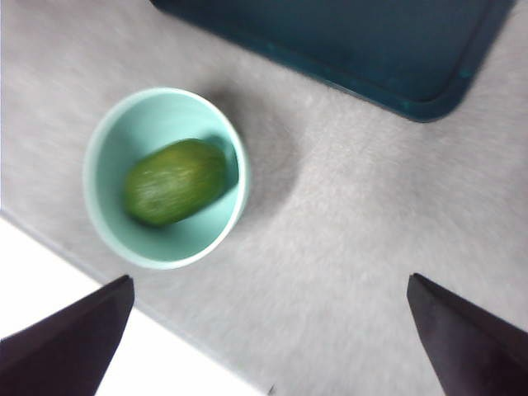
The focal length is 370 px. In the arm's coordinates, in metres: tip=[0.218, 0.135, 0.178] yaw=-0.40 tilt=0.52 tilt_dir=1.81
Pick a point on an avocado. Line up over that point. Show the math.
Avocado: at (175, 182)
Spot straight below the gripper: (339, 245)
Offset right in the image ≈ -0.105 m
Offset up in the image ≈ 0.043 m
Image right, in the arm's axes = (cos(yaw), sin(yaw)) = (cos(-0.40), sin(-0.40)) = (0.921, -0.389)
Image up, in the arm's axes = (-sin(yaw), cos(yaw)) = (0.389, 0.921)
Move = offset right · image right + offset up · image up = -0.105 · (0.921, -0.389) + 0.043 · (0.389, 0.921) = (-0.080, 0.080) m
Target = tip + move = (0.218, 0.135) + (-0.080, 0.080) = (0.138, 0.215) m
Distance to move = √((-0.080)² + 0.080²) = 0.113 m
Lined up to begin with (within 0.02 m)? 0.113 ≥ 0.02, so no
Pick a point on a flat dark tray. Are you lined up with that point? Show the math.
Flat dark tray: at (355, 42)
Spot straight below the gripper: (339, 245)
Offset right in the image ≈ 0.012 m
Offset up in the image ≈ 0.147 m
Image right, in the arm's axes = (cos(yaw), sin(yaw)) = (cos(-0.40), sin(-0.40)) = (0.921, -0.389)
Image up, in the arm's axes = (-sin(yaw), cos(yaw)) = (0.389, 0.921)
Move = offset right · image right + offset up · image up = 0.012 · (0.921, -0.389) + 0.147 · (0.389, 0.921) = (0.068, 0.131) m
Target = tip + move = (0.218, 0.135) + (0.068, 0.131) = (0.286, 0.266) m
Distance to move = √(0.068² + 0.131²) = 0.148 m
Lined up (within 0.02 m)? 0.148 ≥ 0.02, so no
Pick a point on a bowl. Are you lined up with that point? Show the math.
Bowl: at (108, 140)
Spot straight below the gripper: (339, 245)
Offset right in the image ≈ -0.157 m
Offset up in the image ≈ 0.075 m
Image right, in the arm's axes = (cos(yaw), sin(yaw)) = (cos(-0.40), sin(-0.40)) = (0.921, -0.389)
Image up, in the arm's axes = (-sin(yaw), cos(yaw)) = (0.389, 0.921)
Move = offset right · image right + offset up · image up = -0.157 · (0.921, -0.389) + 0.075 · (0.389, 0.921) = (-0.115, 0.130) m
Target = tip + move = (0.218, 0.135) + (-0.115, 0.130) = (0.103, 0.265) m
Distance to move = √((-0.115)² + 0.130²) = 0.174 m
Lined up (within 0.02 m)? 0.174 ≥ 0.02, so no
